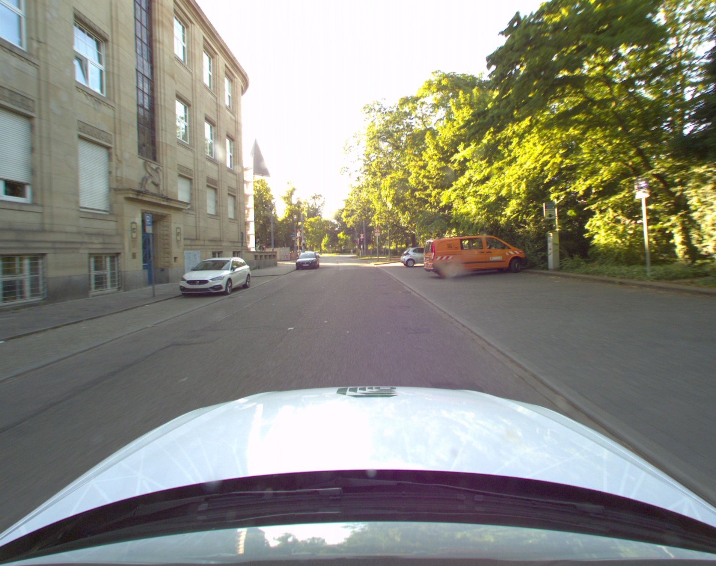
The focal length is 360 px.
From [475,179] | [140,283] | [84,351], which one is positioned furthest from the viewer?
[475,179]

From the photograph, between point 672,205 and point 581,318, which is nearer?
point 581,318

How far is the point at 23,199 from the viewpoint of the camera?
11.1 metres

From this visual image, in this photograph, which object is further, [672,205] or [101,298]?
[101,298]

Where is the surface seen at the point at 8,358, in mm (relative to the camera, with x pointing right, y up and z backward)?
(-5794, -1201, -6240)

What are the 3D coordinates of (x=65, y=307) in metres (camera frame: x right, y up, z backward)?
(-8.71, -0.68, -11.07)

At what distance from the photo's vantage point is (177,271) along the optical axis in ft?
61.1

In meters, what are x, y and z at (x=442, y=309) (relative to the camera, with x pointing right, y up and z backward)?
(2.14, -0.63, -9.27)

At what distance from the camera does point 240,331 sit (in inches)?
292

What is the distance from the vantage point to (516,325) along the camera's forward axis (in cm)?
684

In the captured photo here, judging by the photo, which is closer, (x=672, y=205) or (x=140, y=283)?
(x=672, y=205)

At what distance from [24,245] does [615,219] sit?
2123cm

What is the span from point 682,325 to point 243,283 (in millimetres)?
14589

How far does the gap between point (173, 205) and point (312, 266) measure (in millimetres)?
14365

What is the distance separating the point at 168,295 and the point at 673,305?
604 inches

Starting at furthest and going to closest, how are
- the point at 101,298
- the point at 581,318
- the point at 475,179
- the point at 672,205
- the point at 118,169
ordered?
1. the point at 475,179
2. the point at 118,169
3. the point at 101,298
4. the point at 672,205
5. the point at 581,318

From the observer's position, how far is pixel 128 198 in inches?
573

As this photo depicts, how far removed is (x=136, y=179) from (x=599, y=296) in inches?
698

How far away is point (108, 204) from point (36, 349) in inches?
378

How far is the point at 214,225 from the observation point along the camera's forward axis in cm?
2371

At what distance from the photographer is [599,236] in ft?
46.5

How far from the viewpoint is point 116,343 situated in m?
7.03

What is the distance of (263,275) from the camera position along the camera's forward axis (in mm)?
24360
